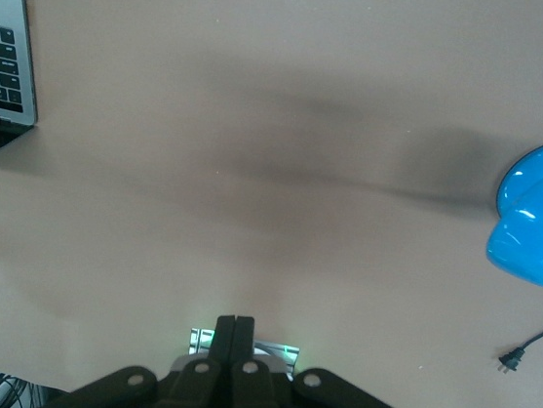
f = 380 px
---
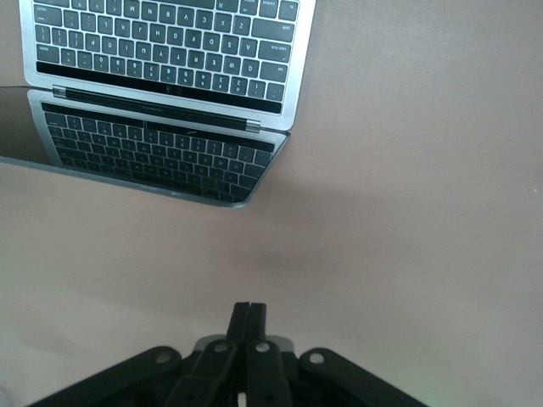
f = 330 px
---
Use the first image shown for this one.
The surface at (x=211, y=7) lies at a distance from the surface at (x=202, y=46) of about 4.4 cm.
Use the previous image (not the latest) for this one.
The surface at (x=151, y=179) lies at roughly 53.4 cm from the camera.
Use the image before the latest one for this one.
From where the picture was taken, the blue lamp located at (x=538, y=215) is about 27.8 cm away.
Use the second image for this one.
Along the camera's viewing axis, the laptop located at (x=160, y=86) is 34.0 cm out.
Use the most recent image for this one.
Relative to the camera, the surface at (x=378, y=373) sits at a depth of 41.4 cm.
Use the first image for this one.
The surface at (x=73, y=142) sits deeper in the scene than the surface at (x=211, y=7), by 9.1 cm.
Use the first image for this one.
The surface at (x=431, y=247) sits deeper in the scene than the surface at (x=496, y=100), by 10.4 cm.
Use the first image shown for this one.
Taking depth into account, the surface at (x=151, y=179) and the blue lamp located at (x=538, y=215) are 44.9 cm apart.
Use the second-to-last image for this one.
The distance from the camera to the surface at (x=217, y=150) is 50.5 cm.
